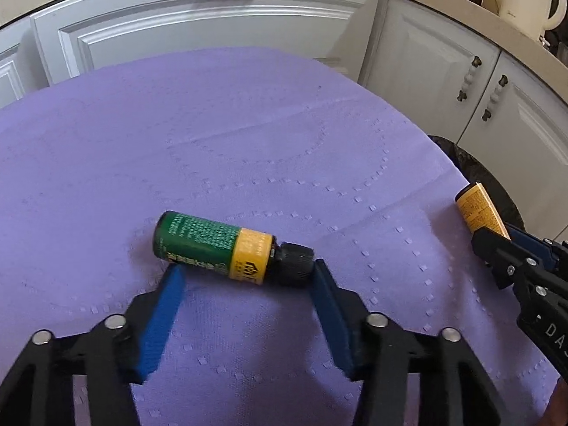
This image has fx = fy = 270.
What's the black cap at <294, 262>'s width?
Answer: 0.7 in
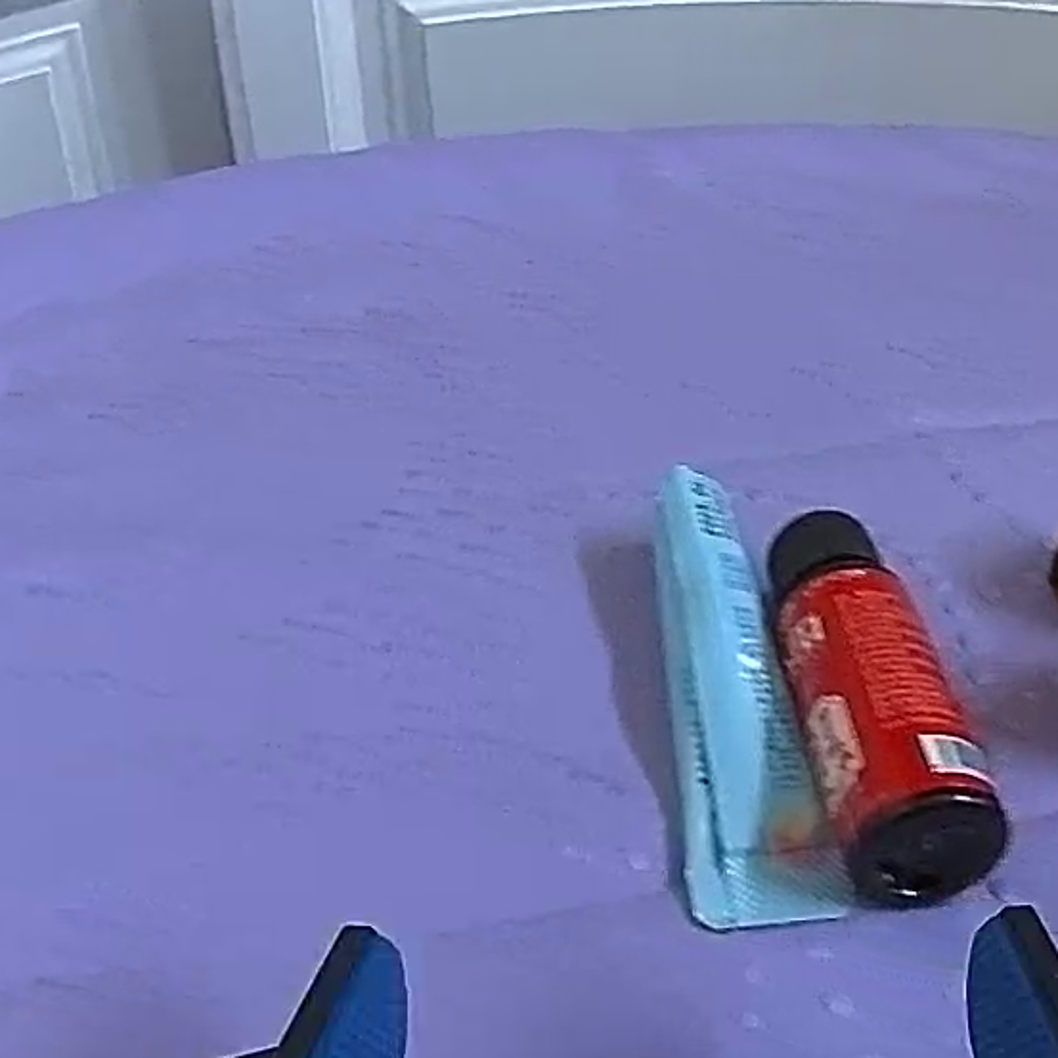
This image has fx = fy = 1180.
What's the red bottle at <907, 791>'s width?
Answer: 0.9 in
